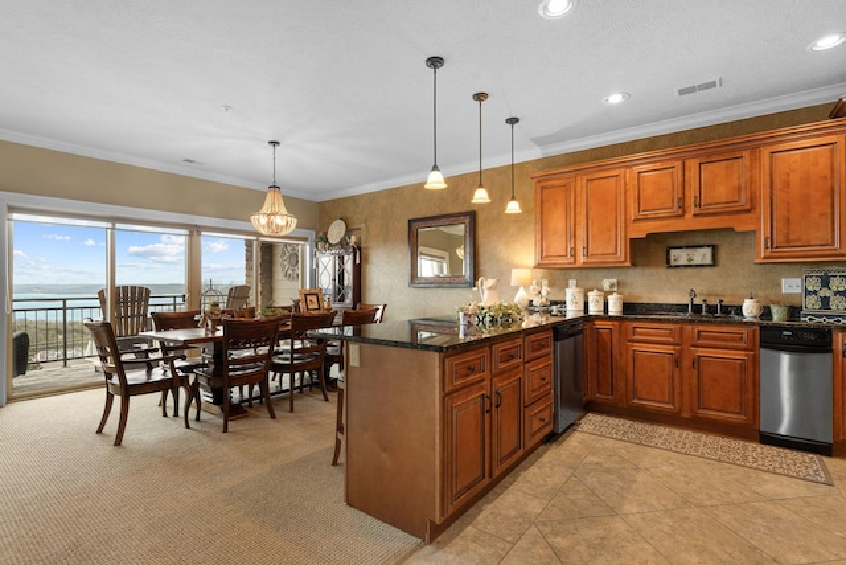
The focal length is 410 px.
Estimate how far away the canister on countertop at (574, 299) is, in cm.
431.6
